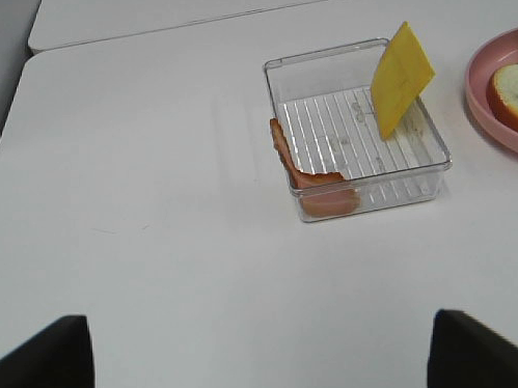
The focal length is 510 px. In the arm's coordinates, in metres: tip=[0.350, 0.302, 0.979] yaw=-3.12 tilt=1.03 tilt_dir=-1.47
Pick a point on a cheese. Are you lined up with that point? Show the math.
Cheese: pixel (403, 73)
Where the gripper would land if it went straight down: below the image
Error right in the image ~ 0.113 m
Error up in the image ~ 0.351 m
Image right, in the arm's axes = (cos(yaw), sin(yaw)) = (cos(-3.12), sin(-3.12)) = (-1.000, -0.022)
Image up, in the arm's axes = (-sin(yaw), cos(yaw)) = (0.022, -1.000)
Move = error right * image right + error up * image up = 0.113 * (-1.000, -0.022) + 0.351 * (0.022, -1.000) = (-0.105, -0.353) m
New position = tip + move = (0.350, 0.302) + (-0.105, -0.353) = (0.245, -0.051) m
Length of the move = sqrt((-0.105)**2 + (-0.353)**2) = 0.368 m
Lined up (within 0.02 m)? 0.368 >= 0.02, so no
